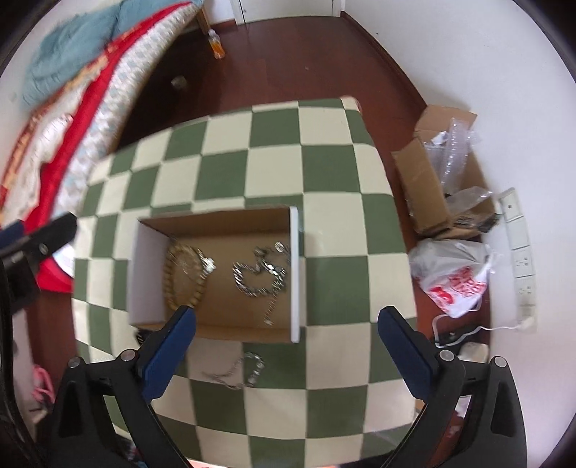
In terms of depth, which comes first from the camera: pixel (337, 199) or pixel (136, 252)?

Pixel (136, 252)

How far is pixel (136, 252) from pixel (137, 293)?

Around 4.5cm

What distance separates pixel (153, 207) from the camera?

Around 28.6cm

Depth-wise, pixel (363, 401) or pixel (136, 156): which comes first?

Pixel (363, 401)

